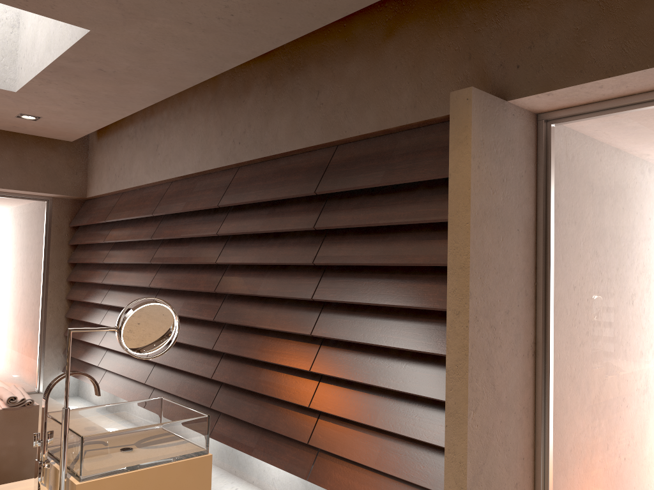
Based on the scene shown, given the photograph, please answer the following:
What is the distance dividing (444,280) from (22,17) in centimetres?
350

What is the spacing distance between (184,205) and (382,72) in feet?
6.43

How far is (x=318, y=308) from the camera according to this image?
10.1ft

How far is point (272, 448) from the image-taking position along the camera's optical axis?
3250mm

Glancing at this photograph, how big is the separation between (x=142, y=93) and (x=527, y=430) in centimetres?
321

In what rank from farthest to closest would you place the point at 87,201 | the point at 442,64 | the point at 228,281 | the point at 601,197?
the point at 87,201, the point at 228,281, the point at 442,64, the point at 601,197

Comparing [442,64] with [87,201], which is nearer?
[442,64]

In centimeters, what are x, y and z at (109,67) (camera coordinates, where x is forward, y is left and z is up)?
(344, 132, 108)

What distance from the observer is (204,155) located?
4.08 metres

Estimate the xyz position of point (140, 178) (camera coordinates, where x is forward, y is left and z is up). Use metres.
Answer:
(4.88, 1.61, 0.57)

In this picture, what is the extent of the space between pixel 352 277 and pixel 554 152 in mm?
1115

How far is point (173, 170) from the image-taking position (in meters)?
4.43

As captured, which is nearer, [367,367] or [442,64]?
[442,64]

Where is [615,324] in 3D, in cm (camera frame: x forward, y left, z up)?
(221, -112, -31)

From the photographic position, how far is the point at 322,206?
10.1ft

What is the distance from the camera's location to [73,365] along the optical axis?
5.75 metres

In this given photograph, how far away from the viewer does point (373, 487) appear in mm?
2670

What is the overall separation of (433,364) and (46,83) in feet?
10.2

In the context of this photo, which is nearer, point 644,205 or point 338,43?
point 644,205

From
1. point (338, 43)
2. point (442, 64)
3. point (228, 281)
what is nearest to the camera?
point (442, 64)

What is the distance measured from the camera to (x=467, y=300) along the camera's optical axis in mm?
2097

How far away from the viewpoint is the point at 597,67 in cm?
204

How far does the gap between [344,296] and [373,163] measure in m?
0.68
